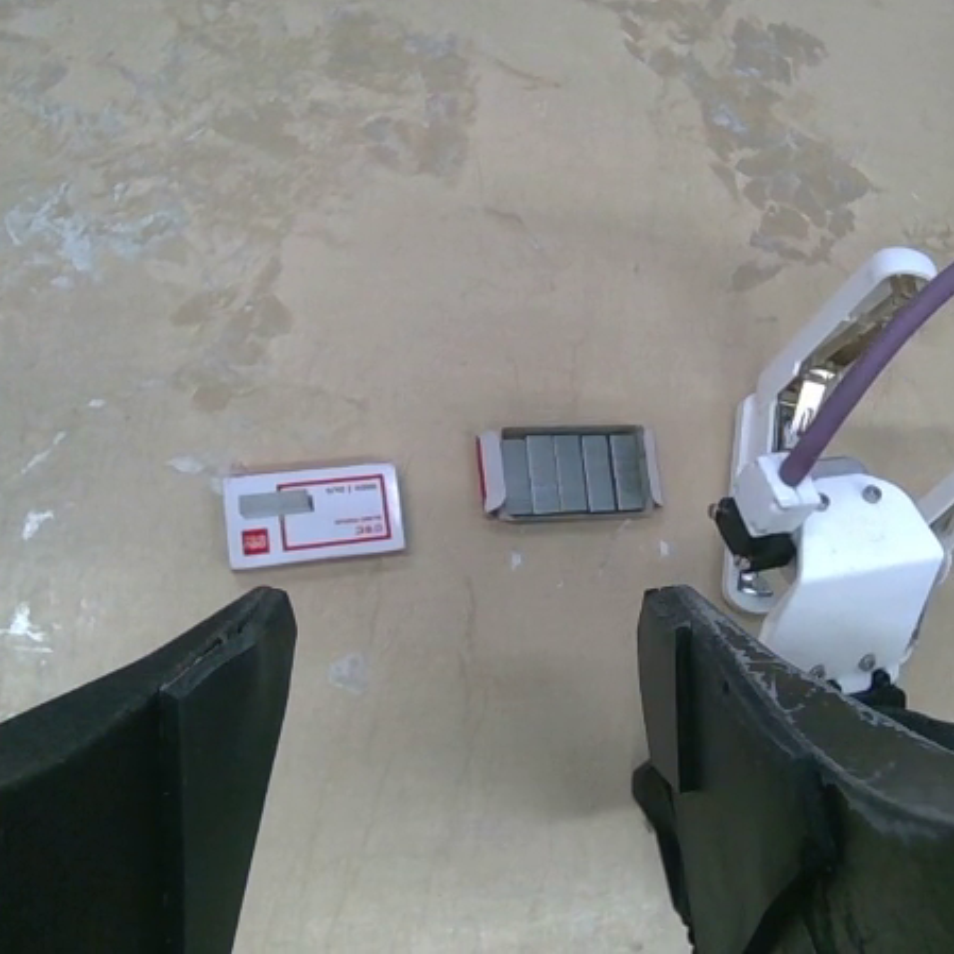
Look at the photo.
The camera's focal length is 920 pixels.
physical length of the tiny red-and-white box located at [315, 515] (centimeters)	6.7
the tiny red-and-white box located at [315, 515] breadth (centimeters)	3.6
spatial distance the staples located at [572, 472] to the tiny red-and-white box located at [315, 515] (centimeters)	11.4
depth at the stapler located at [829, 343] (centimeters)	38.8
